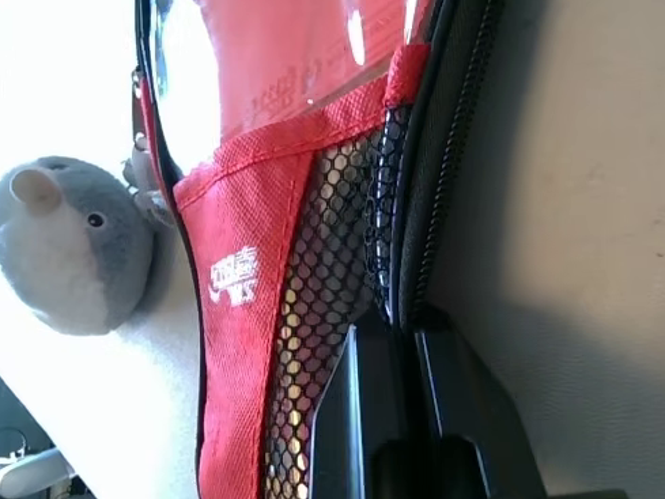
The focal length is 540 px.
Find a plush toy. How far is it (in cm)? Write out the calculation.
Position in the image: (70, 245)
Edge pixels: (6, 172), (135, 309)
Span in pixels = √((135 − 6)² + (309 − 172)²) = 188 px
True span ≈ 8.6 cm
Distance from the camera = focal length × true span / span in pixels = 540 × 8.6 / 188 = 24.7 cm
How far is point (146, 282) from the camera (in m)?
0.289
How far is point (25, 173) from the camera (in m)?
0.236
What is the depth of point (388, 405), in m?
0.097
